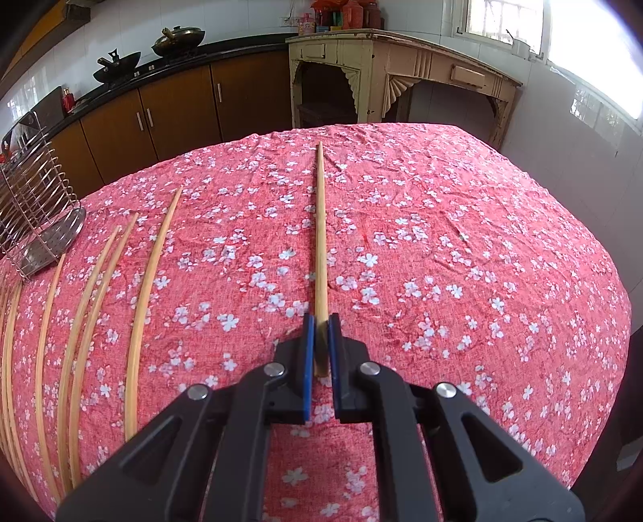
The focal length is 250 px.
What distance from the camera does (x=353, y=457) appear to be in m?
0.084

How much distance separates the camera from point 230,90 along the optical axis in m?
0.936

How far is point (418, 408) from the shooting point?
0.061 metres

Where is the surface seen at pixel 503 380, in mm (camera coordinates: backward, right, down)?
(-101, 105, 68)

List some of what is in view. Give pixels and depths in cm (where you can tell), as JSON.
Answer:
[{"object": "cream wooden side table", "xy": [386, 76], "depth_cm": 47.2}, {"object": "wire holder", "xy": [36, 201]}]

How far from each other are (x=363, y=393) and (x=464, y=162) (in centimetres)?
33.2

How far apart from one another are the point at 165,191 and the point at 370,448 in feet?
0.883

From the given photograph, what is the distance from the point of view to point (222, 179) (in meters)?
0.220

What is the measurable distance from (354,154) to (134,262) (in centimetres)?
24.6

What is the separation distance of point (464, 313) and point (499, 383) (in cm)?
5.1

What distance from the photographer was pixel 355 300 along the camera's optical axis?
0.138 meters

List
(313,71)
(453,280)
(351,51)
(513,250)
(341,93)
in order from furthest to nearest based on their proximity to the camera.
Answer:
1. (341,93)
2. (313,71)
3. (351,51)
4. (513,250)
5. (453,280)

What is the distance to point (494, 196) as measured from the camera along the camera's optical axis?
0.226 meters

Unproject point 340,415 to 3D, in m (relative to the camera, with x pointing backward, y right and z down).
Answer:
(-0.063, 0.006, 0.045)

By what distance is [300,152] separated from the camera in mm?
260

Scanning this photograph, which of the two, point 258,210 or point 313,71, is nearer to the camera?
point 258,210

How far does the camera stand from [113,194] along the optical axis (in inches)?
8.47

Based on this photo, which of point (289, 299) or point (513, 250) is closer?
point (289, 299)
